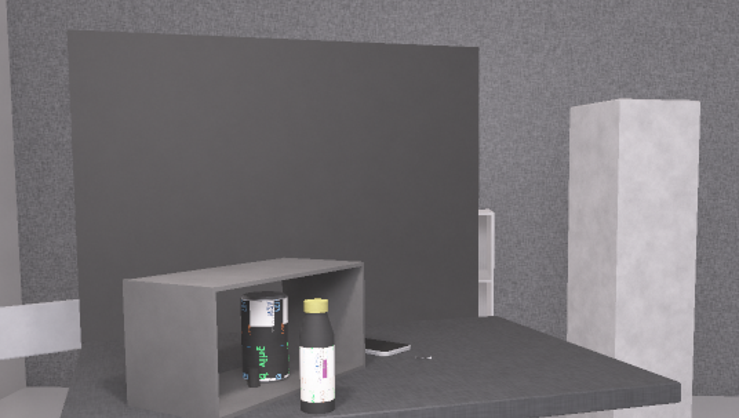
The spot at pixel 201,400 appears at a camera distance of ninety-five centimetres.
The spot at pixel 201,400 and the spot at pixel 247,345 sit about seventeen centimetres from each other.
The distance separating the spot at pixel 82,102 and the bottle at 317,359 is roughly eighty-four centimetres.
